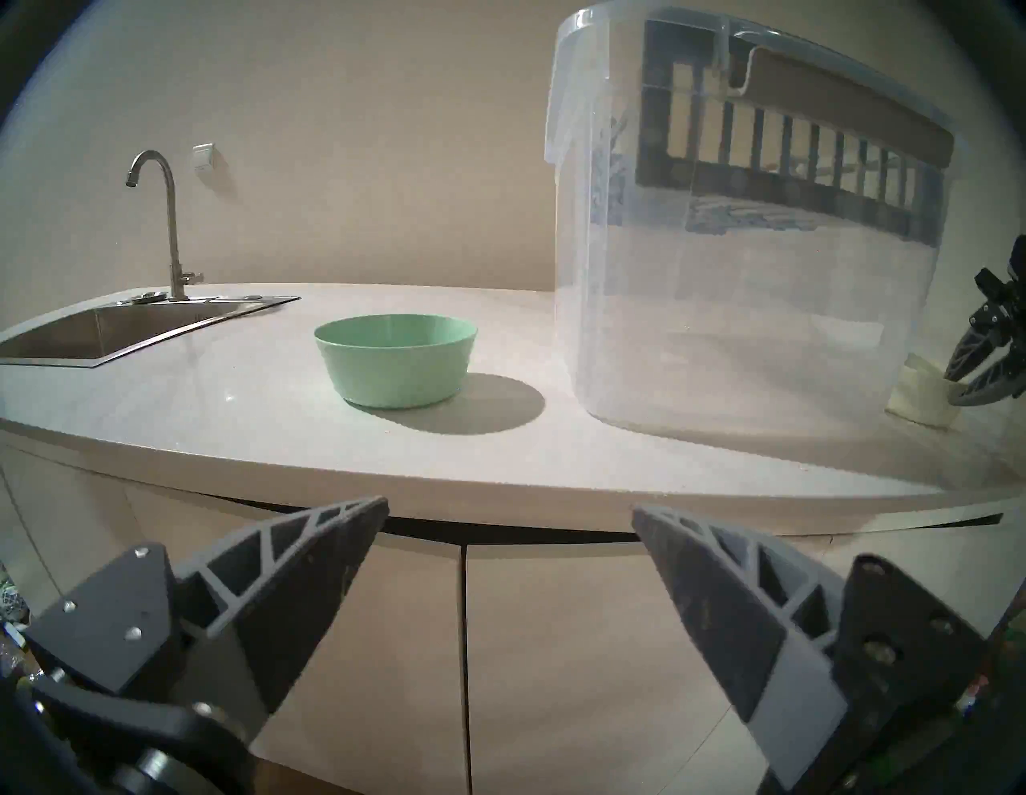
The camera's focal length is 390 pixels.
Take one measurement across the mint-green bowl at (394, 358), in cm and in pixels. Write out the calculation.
Real size ≈ 9.8 cm
Edges: (324, 363), (469, 360)
Size in pixels = √((469 - 324)² + (363 - 360)²) = 145 px
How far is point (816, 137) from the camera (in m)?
0.163
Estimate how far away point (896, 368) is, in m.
0.226
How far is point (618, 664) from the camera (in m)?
0.212
